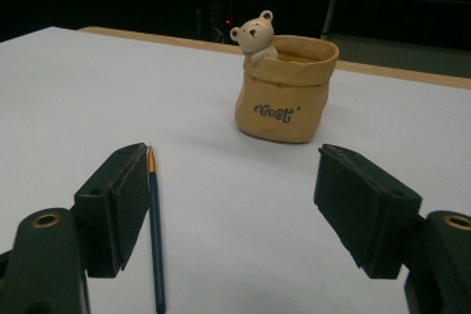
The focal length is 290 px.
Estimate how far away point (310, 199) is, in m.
0.212
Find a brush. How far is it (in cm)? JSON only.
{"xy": [155, 229], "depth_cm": 19.1}
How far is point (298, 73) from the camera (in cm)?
21.8
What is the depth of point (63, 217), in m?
0.068
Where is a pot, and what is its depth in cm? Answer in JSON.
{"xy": [284, 88], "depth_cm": 22.8}
